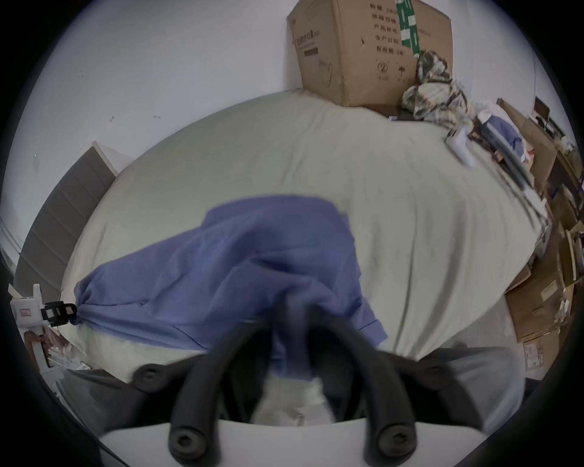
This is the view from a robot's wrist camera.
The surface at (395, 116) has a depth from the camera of 36 cm.
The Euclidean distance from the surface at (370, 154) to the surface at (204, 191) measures 31 cm.
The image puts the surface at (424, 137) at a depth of 29 cm.
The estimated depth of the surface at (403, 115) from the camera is 36 cm.
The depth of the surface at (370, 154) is 26 cm.
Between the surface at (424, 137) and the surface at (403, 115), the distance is 14 cm.
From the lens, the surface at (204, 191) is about 29 cm away.
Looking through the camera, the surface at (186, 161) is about 41 cm away.
